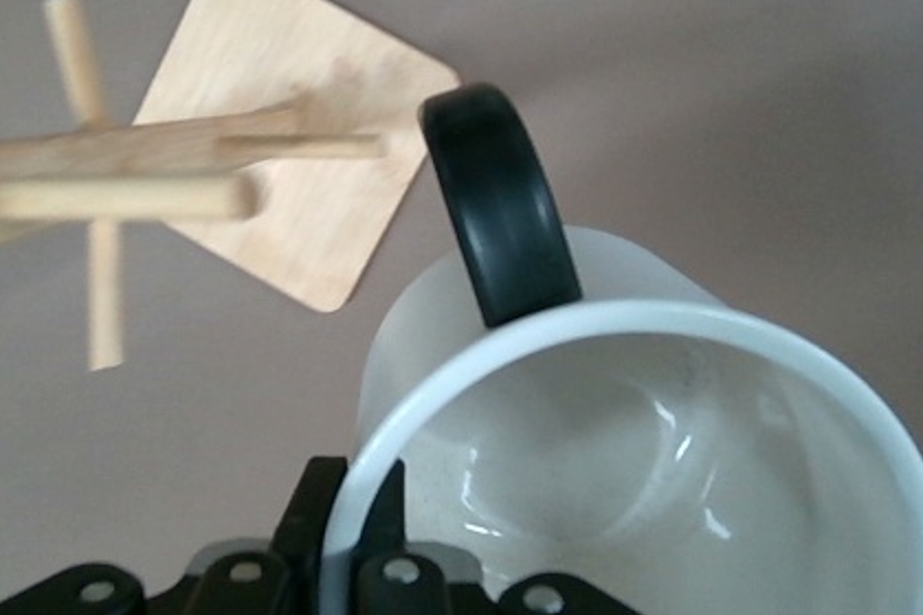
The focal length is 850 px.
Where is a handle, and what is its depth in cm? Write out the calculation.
Pixel: (495, 187)
Endpoints: (463, 89), (534, 311)
Size in the image = sqrt((534 - 463)**2 + (311 - 89)**2) = 233 px
Real size ~ 3.8 cm
Distance = focal length * real size / size in the image = 850 * 3.8 / 233 = 13.9 cm
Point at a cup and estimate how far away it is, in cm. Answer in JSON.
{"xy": [594, 422], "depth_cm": 20.9}
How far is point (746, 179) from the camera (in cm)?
47.1
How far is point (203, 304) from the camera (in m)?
0.525
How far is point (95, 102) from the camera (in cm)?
28.3
